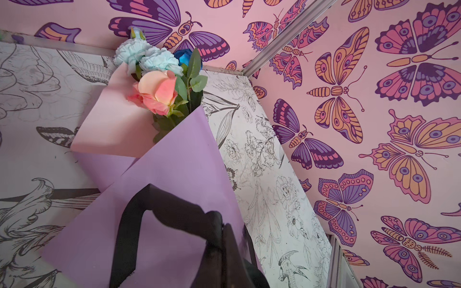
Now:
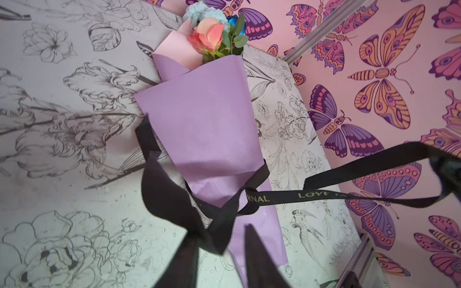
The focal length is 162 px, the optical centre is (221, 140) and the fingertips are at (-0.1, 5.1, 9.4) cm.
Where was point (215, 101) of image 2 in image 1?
[181, 181]
